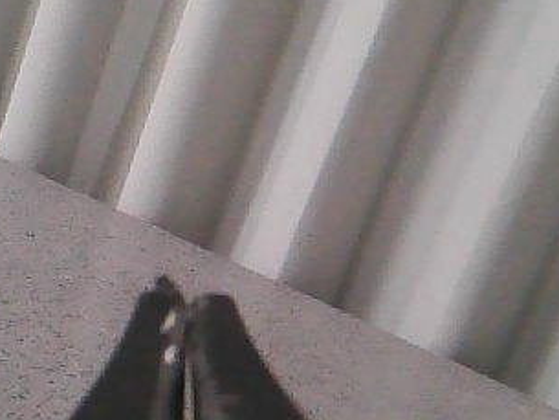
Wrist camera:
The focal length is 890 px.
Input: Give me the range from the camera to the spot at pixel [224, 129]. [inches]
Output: 28.5in.
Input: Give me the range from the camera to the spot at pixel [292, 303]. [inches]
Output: 27.4in.
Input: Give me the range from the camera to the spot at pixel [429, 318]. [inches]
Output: 28.4in.
